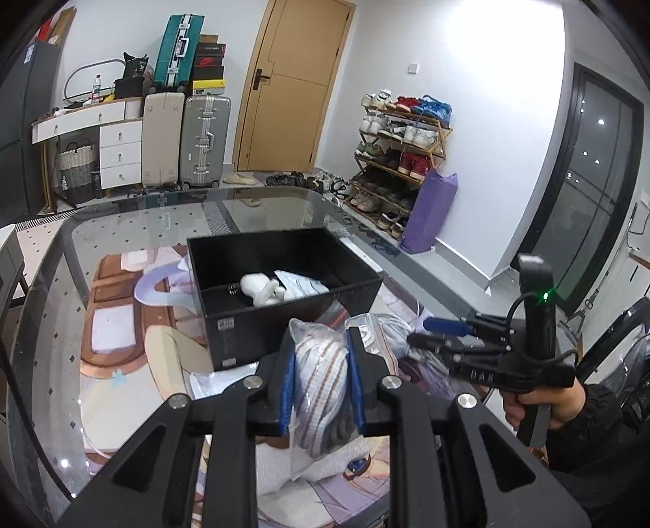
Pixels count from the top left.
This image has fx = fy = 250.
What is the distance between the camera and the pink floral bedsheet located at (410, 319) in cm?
not visible
Now find how far the spot at (376, 145) is from the spot at (503, 302). I need it in cm.
148.2 centimetres
Is there a packet in view? Write 1 for yes and 0 for no.
1
